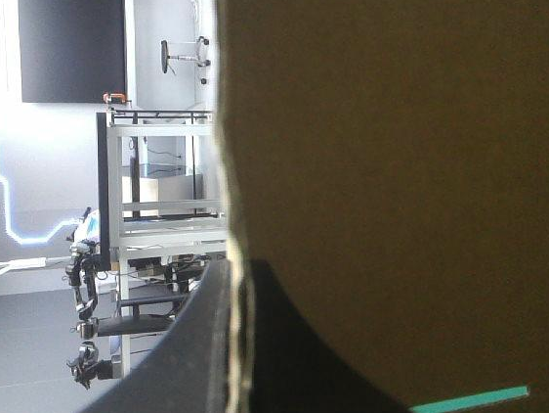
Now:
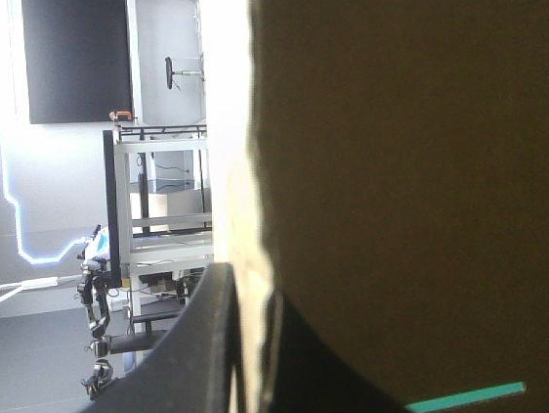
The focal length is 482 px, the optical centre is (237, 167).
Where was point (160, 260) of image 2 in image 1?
[150, 245]
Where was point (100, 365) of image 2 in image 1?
[86, 347]
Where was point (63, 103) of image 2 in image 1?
[56, 82]
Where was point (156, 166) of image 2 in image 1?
[148, 151]
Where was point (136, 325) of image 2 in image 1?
[123, 309]
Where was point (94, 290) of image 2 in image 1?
[82, 272]
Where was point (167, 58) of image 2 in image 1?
[163, 41]
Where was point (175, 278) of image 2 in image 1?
[163, 263]
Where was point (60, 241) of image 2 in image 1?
[49, 222]
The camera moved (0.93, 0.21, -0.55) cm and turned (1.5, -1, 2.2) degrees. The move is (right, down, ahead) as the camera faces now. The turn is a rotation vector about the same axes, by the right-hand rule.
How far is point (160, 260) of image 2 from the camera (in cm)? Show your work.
Match in image 1: (150, 245)
Lens distortion: small
With the camera's turn undone = (150, 245) rotated by (-1.5, 1, -2.2) degrees = (162, 261)
Shift in x = 162 - 160 = 2 px, too small to triangulate
Estimated depth ≈ 278.8 cm
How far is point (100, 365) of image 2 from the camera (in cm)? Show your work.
Match in image 1: (86, 347)
Lens distortion: small
With the camera's turn undone = (86, 347) rotated by (-1.5, 1, -2.2) degrees = (101, 366)
Shift in x = 101 - 100 = 1 px, too small to triangulate
Estimated depth ≈ 248.7 cm
